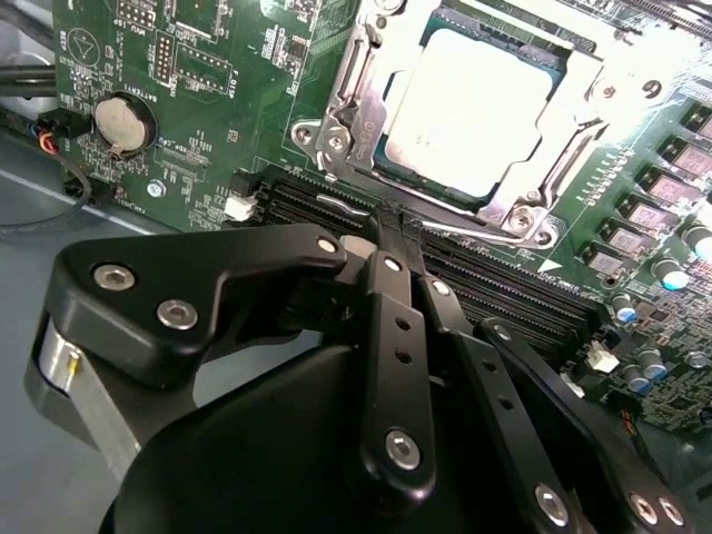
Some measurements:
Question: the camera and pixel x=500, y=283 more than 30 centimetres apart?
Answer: No

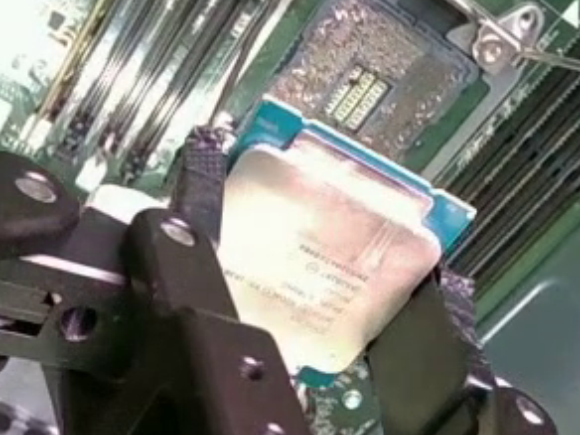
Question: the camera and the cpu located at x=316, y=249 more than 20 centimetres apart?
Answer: No

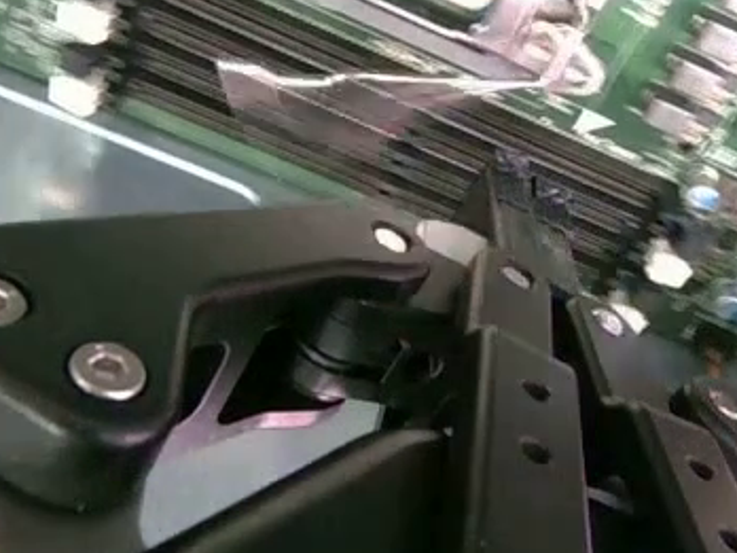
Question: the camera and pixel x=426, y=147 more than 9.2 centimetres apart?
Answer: Yes

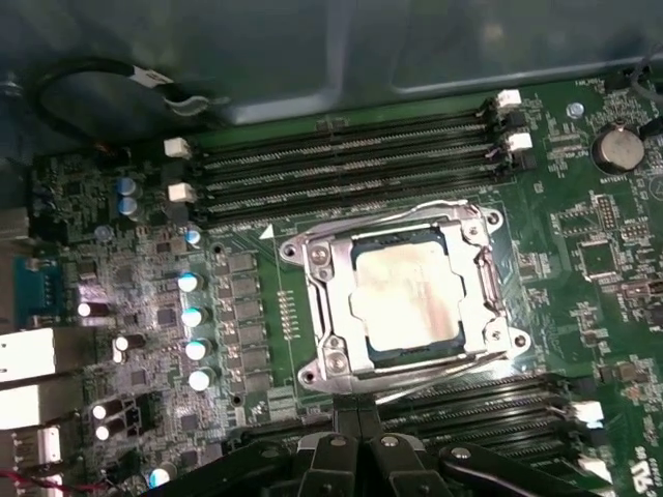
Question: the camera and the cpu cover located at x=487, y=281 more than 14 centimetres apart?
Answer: Yes

